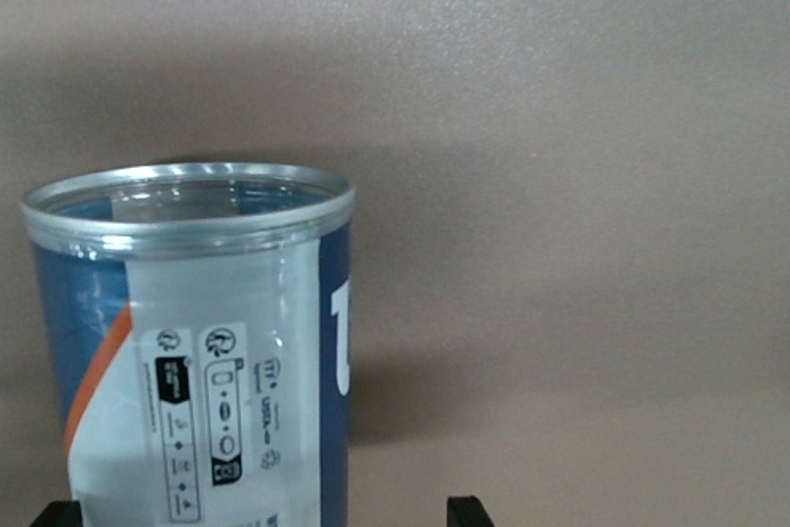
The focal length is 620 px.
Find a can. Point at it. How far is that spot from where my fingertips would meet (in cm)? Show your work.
Where the fingertips would meet: at (266, 508), depth ≈ 16.4 cm
Can: at (198, 427), depth ≈ 12.6 cm
Forward = object depth - fingertip depth = 12.6 - 16.4 = -3.8 cm
Right of the fingertips ≈ -1.1 cm
Down from the fingertips ≈ -3.0 cm
Distance = √(forward² + right² + down²) = √((-3.8)² + (-1.1)² + (-3.0)²) = 5.0 cm
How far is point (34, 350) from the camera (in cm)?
19.6
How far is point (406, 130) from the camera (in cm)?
17.6
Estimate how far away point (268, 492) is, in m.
0.135
